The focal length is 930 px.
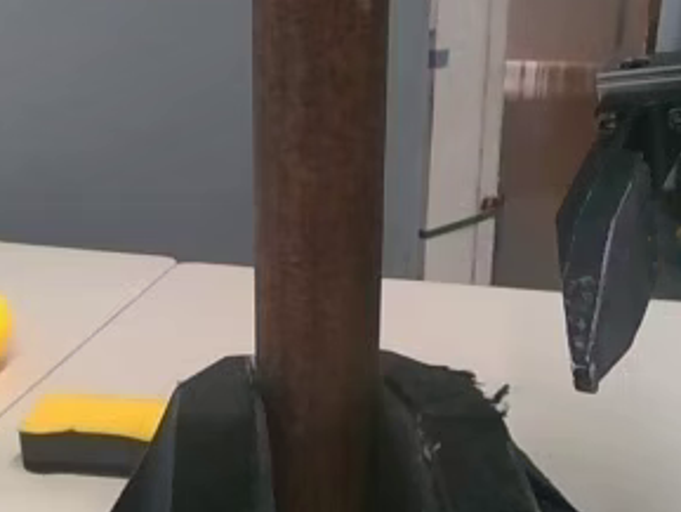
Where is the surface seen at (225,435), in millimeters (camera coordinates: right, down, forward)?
(-10, 15, 78)

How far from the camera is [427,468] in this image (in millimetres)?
75

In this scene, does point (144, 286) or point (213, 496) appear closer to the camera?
point (213, 496)

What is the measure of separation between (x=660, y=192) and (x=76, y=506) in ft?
0.861

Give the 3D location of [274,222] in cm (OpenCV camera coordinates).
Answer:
(-0.6, -0.3, 8.3)

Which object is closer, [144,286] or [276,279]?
[276,279]

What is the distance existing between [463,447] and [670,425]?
39.7cm

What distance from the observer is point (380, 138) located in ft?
0.274

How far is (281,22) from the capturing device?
0.080 metres

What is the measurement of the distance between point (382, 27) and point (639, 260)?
12.0cm

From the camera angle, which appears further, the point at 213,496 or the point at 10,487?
the point at 10,487

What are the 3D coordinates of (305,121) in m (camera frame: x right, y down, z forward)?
(-0.003, -0.011, 0.081)

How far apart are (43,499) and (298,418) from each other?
1.025 feet

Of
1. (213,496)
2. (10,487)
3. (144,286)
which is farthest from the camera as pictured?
(144,286)

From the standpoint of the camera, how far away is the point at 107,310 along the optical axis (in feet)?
1.838

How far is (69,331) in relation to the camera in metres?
0.528

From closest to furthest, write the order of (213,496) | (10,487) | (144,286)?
(213,496) < (10,487) < (144,286)

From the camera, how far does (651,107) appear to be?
199 millimetres

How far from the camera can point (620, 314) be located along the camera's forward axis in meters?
0.178

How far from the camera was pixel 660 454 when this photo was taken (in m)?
0.416

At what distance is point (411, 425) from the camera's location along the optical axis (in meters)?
0.081

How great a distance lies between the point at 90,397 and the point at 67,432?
0.031 m

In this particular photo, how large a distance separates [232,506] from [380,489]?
2.1cm
